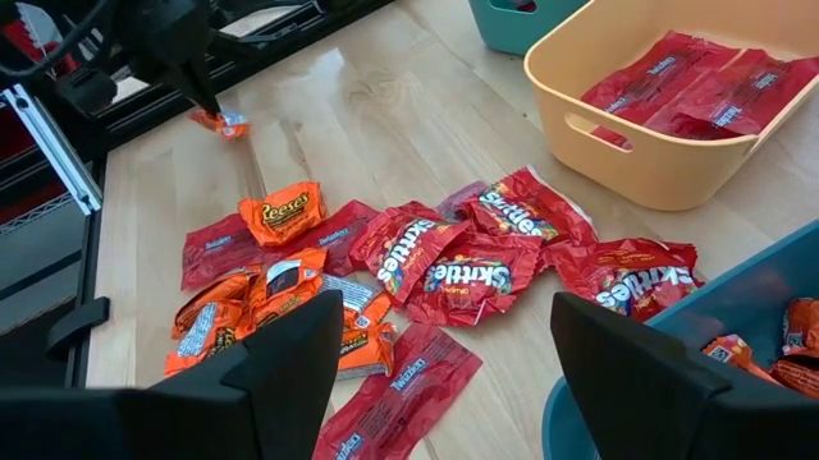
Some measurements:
1. Does the scattered shiny red candies at 462,256 lie left or right of the jaws?
Right.
2. if the hand moves 3 inches straight ahead, does it still fall short of the scattered shiny red candies at 462,256
True or false?
True.
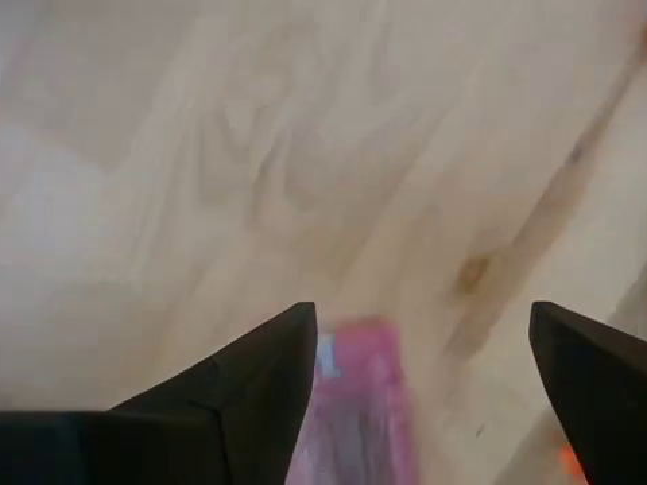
3. Does the pale pink packet at 359,403 lie left or right of the jaws?
Left.
4. if the hand moves 3 inches straight ahead, does it still fall short of the pale pink packet at 359,403
True or false?
False.
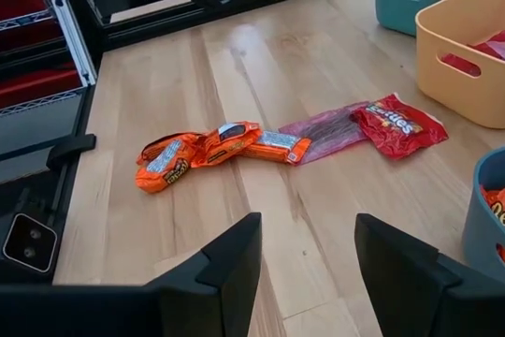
5. Does the pale mauve packet at 324,134 lie left or right of the jaws?
Right.
6. if the hand moves 6 inches straight ahead, does it still fall short of the pale mauve packet at 324,134
True or false?
True.
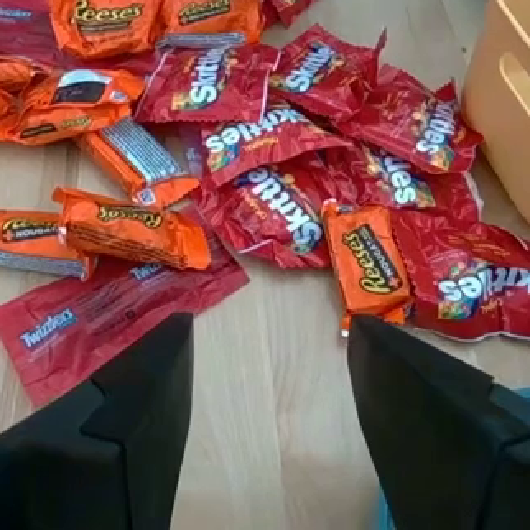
7. if the hand moves 4 inches straight ahead, does it still fall short of the candy
True or false?
True.
